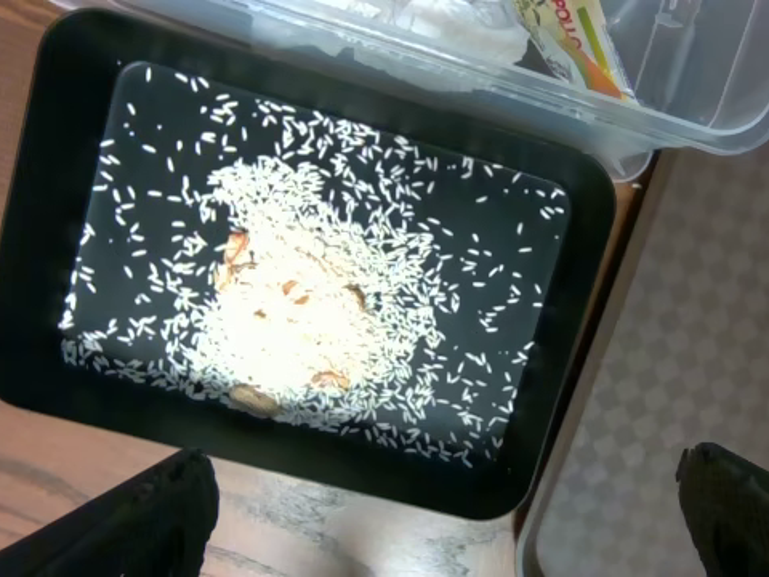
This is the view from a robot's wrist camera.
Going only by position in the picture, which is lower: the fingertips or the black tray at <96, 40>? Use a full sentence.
In the picture, the fingertips appear lower than the black tray at <96, 40>.
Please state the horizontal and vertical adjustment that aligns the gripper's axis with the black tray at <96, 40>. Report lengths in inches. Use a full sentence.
The alignment correction needed for the black tray at <96, 40> in the gripper's frame is 6.4 inches to the left and 2.8 inches up.
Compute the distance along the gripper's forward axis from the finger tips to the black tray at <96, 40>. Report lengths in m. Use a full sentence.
Along the gripper's pointing direction, the black tray at <96, 40> lies ahead of the fingertips by 0.199 meters.
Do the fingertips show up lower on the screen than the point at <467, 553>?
No.
